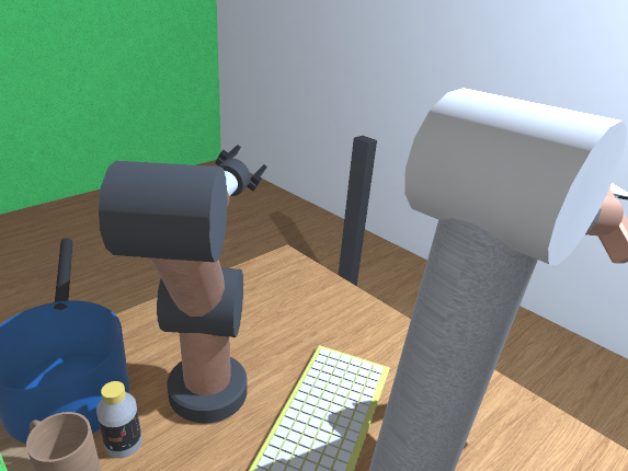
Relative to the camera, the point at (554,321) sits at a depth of 2.608m.
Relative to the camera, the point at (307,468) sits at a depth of 0.662m.
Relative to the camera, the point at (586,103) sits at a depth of 2.224m.
